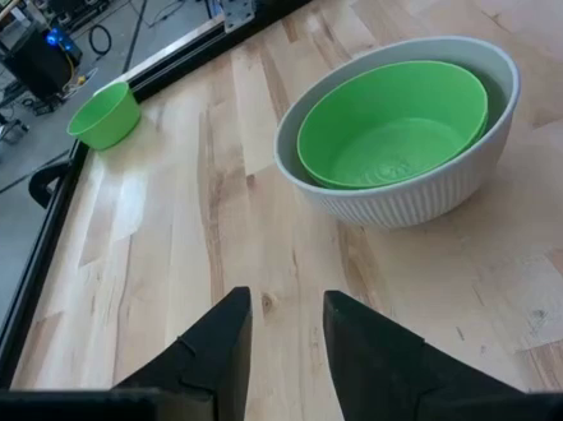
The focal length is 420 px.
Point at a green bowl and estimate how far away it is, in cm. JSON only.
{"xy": [395, 121], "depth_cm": 31.6}
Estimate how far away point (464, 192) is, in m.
0.235
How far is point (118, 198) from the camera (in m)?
0.540
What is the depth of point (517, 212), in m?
0.263
